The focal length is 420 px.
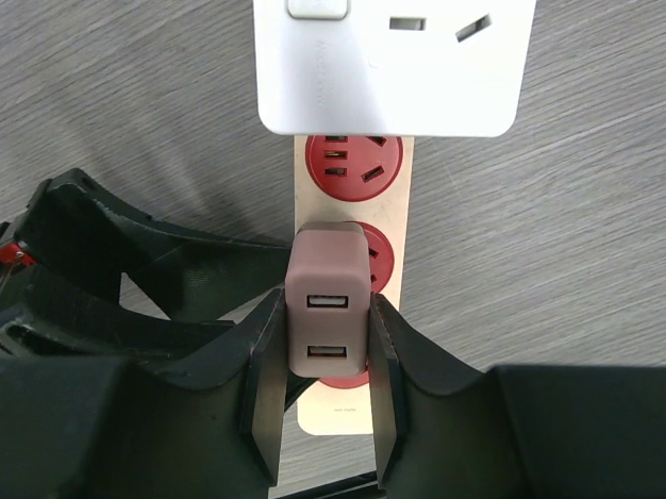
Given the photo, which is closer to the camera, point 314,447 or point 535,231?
point 535,231

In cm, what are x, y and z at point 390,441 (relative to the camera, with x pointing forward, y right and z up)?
(8.2, 1.2, -3.8)

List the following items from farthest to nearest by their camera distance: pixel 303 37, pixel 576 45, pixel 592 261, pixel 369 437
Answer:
pixel 369 437, pixel 592 261, pixel 576 45, pixel 303 37

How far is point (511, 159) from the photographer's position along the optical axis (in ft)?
0.699

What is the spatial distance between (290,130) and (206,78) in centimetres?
12.9

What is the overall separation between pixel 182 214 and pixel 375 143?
0.432ft

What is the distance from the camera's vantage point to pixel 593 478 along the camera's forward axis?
29 mm

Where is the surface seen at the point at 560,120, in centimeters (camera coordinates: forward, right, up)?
(20.7, 11.4, 6.5)

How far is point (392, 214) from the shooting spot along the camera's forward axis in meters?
0.163

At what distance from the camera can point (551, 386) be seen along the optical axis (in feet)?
0.108

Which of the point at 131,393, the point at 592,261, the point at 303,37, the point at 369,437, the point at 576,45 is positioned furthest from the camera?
the point at 369,437

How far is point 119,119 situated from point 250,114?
7.3cm

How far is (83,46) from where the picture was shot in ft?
0.721

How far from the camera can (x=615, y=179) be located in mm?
210

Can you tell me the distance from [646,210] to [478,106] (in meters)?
0.161

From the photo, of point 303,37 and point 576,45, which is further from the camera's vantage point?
point 576,45

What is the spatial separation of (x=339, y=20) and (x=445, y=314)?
0.171 meters

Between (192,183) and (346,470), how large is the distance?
198 mm

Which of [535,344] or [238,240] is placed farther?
[535,344]

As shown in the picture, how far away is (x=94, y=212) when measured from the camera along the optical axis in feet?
0.588

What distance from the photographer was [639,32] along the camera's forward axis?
19.6 centimetres

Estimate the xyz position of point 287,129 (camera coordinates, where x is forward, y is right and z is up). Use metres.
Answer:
(0.116, -0.013, 0.033)

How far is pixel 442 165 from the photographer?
21.7 cm
